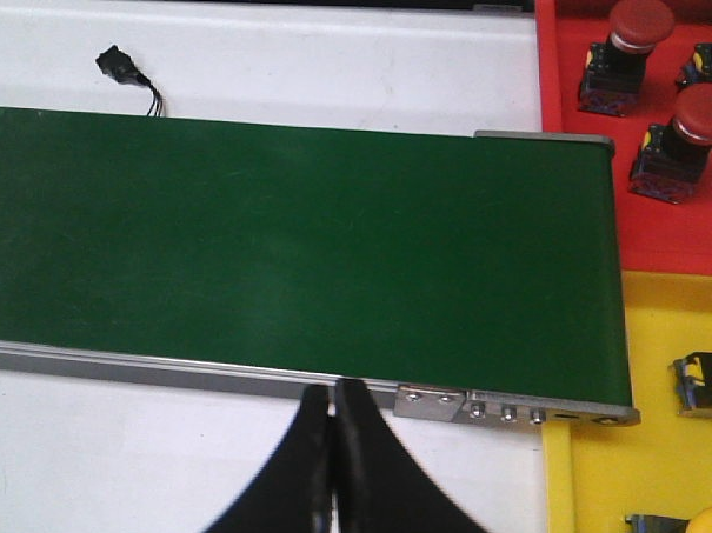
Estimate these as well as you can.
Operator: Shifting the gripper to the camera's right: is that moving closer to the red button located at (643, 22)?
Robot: yes
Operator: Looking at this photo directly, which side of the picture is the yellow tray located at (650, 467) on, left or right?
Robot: right
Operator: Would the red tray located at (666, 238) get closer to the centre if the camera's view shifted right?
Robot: yes
